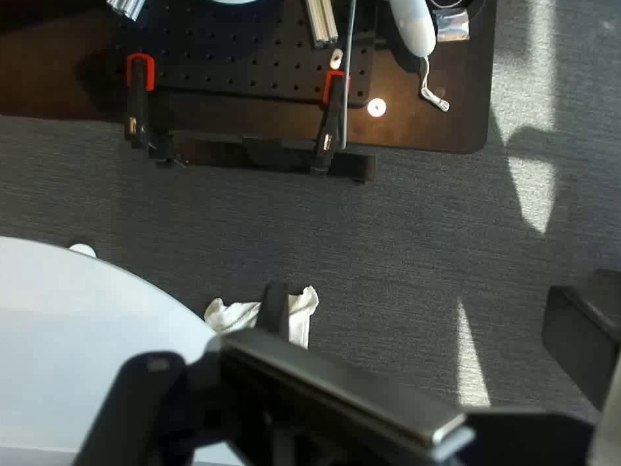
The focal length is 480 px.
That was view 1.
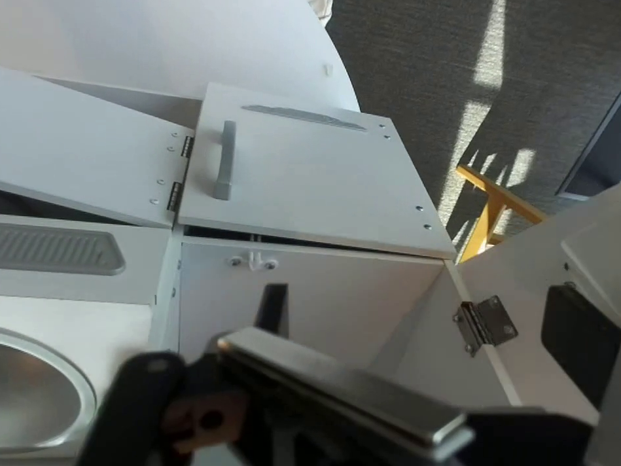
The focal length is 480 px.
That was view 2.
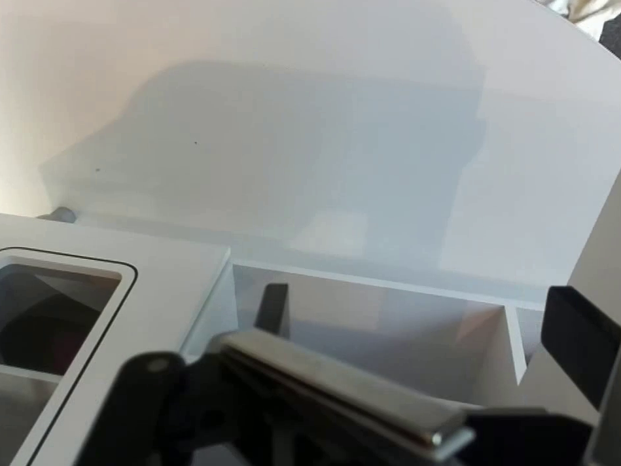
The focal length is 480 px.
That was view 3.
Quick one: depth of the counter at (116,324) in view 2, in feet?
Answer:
1.1 ft or so.
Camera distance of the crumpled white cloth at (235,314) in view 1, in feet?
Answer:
Around 4.5 ft.
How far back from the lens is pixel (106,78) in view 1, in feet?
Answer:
Around 2.0 ft.
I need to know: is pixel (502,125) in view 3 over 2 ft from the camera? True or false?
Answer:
false
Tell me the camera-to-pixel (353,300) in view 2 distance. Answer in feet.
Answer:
It's roughly 1.6 ft from the lens.
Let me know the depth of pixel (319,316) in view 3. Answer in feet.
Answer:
I'd say 1.5 ft.
